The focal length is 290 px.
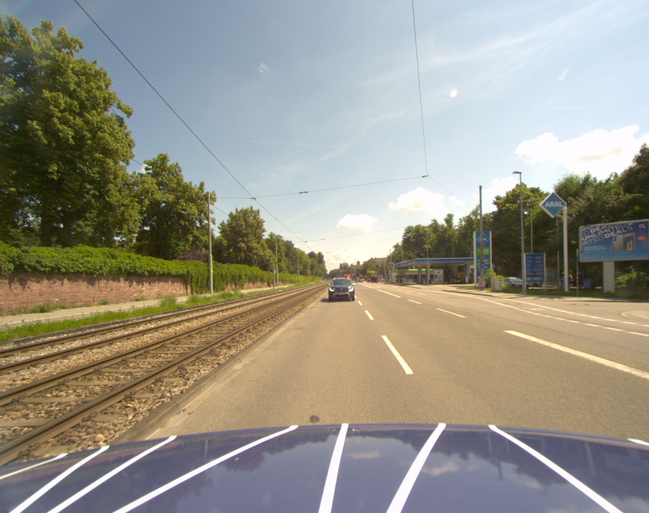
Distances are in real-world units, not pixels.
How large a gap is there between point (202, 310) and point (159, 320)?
9.21 ft

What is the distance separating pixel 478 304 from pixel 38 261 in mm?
22372

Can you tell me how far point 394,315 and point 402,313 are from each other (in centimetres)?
92

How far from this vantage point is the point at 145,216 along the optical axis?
3201 cm

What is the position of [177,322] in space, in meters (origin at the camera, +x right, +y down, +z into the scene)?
(-6.17, 2.88, 12.51)

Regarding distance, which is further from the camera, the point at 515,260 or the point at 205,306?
the point at 515,260

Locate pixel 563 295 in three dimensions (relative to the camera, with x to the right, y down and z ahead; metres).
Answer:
(18.02, 2.94, 20.01)

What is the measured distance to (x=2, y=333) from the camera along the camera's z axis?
9.43 meters

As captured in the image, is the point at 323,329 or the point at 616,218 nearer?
the point at 323,329

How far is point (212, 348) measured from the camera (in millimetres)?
7632

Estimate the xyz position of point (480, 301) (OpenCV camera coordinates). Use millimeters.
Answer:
(10765, 3082, 18640)

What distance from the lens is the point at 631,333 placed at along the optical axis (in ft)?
24.1

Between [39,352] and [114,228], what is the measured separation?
1801cm

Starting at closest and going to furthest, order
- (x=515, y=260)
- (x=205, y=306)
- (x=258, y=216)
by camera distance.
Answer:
(x=205, y=306), (x=515, y=260), (x=258, y=216)

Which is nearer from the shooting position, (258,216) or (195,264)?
(195,264)

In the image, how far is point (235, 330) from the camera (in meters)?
10.2

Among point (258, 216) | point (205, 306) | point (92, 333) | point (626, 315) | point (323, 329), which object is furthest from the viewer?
point (258, 216)

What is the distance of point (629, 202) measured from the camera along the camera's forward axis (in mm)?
20716

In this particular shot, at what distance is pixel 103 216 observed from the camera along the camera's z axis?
20908mm

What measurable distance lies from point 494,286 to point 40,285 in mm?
31693

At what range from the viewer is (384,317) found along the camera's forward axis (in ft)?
37.2

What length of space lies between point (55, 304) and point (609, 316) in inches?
995

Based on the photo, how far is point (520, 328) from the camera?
8.15 m
